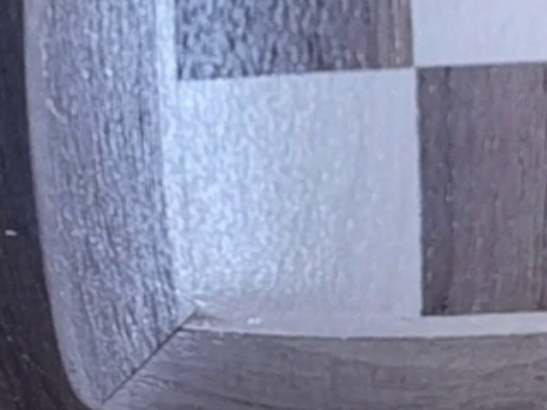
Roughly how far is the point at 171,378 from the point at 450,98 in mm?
53

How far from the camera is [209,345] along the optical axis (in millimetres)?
77

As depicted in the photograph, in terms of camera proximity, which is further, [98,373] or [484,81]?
[98,373]

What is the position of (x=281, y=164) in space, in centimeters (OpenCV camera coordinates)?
(0.1, -0.5, 7.0)

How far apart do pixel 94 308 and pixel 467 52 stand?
0.06 meters

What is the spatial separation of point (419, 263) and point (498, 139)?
1.8cm

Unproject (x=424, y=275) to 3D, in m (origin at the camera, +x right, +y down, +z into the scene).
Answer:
(0.018, 0.009, 0.069)

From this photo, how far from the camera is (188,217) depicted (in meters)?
0.07

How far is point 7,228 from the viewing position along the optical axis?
11.4 centimetres

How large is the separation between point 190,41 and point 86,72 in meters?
0.02

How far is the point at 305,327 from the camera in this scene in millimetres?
74

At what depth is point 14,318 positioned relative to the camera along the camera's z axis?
0.12m

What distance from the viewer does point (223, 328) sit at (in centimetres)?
7.6

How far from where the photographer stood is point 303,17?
2.58 inches

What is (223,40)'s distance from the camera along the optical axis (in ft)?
0.23

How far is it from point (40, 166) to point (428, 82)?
54 millimetres

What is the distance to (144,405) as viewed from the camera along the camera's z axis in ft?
0.27

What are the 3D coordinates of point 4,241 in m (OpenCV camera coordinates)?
(-0.057, 0.009, 0.116)
